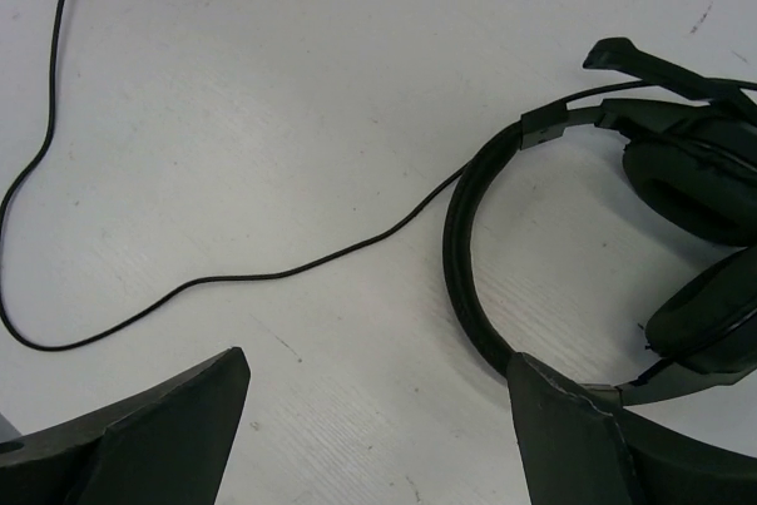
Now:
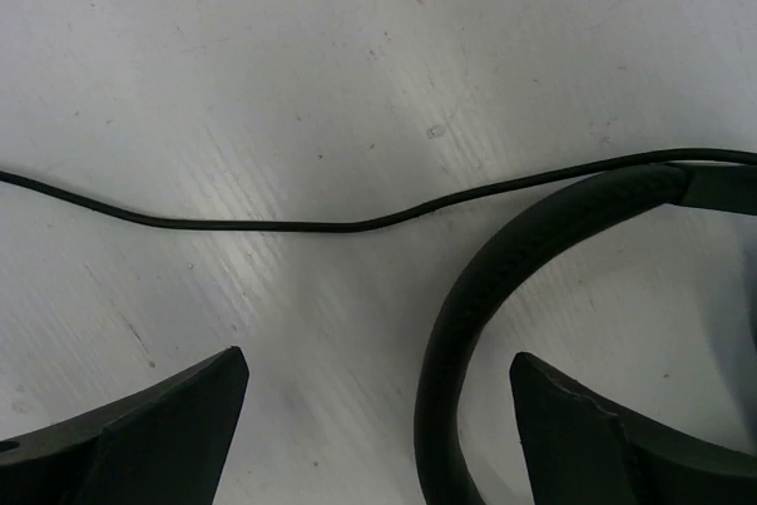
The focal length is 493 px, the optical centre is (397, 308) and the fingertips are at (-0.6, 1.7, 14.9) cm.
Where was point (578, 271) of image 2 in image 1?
[516, 209]
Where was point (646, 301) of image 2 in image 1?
[564, 208]
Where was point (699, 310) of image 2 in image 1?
[598, 198]
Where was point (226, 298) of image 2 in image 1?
[330, 304]
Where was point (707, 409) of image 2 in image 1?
[642, 254]
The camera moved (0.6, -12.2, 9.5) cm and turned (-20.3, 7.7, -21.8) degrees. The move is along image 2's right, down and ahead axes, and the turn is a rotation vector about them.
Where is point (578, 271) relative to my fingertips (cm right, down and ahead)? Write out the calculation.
Same point in image 1: (516, 209)
Lens distortion: small
Without the rotation = (516, 209) rotated by (20.3, -7.7, 21.8) degrees = (525, 63)
Disparity in y = 63 − 271 = -208 px
Pixels from centre = 63 − 308 = -245 px
Depth = (focal length × move down − pixels from centre × move ahead) / disparity = (493 × (-12.2) − (-245) × 9.5) / (-208) = (-6014.6 − (-2327.5)) / (-208) = -3687.1 / (-208) = 17.7 cm
Right of the camera = (x − centre x) × depth / focal length = (578 − 397) × 17.7 / 493 = 6.5 cm
Down from the camera = (y − centre y) × depth / focal length = (271 − 308) × 17.7 / 493 = -1.3 cm
Offset = (right, down, depth) − fingertips = (6.5, -1.3, 17.7) − (-0.6, 1.7, 14.9) = (7.1, -3.0, 2.8) cm
Would the fingertips close on that exact spot? no
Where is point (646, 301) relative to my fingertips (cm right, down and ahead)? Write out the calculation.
Same point in image 1: (564, 208)
Lens distortion: small
Without the rotation = (564, 208) rotated by (20.3, -7.7, 21.8) degrees = (570, 84)
Disparity in y = 84 − 301 = -217 px
Pixels from centre = 84 − 308 = -224 px
Depth = (focal length × move down − pixels from centre × move ahead) / disparity = (493 × (-12.2) − (-224) × 9.5) / (-217) = (-6014.6 − (-2128)) / (-217) = -3886.6 / (-217) = 17.9 cm
Right of the camera = (x − centre x) × depth / focal length = (646 − 397) × 17.9 / 493 = 9.0 cm
Down from the camera = (y − centre y) × depth / focal length = (301 − 308) × 17.9 / 493 = -0.3 cm
Offset = (right, down, depth) − fingertips = (9.0, -0.3, 17.9) − (-0.6, 1.7, 14.9) = (9.6, -2.0, 3.0) cm
Would the fingertips close on that exact spot? no
